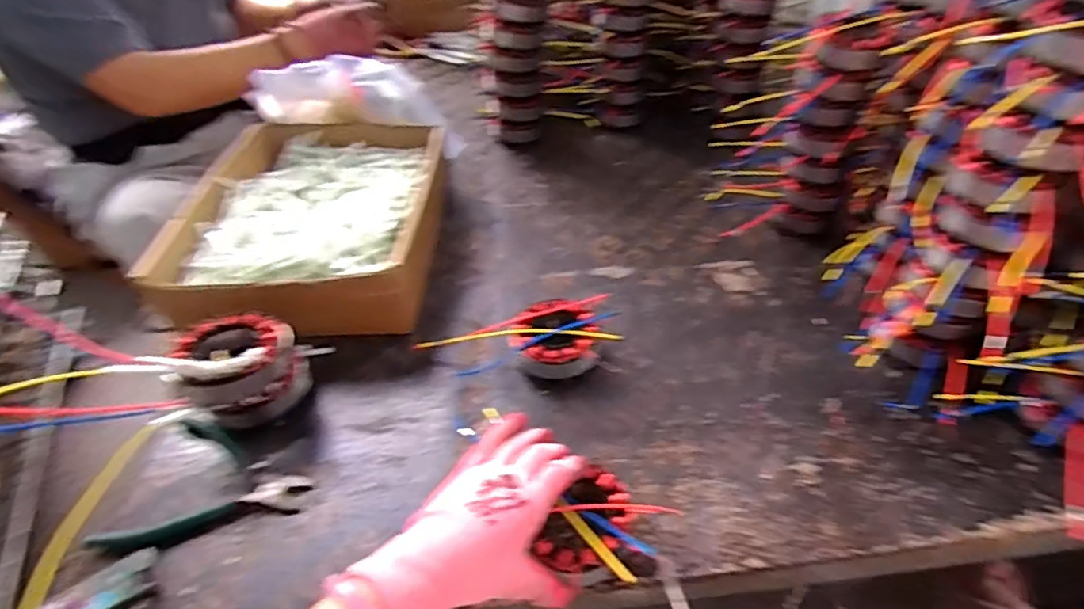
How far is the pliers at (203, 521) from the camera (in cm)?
47.7
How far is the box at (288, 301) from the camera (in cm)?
68.3
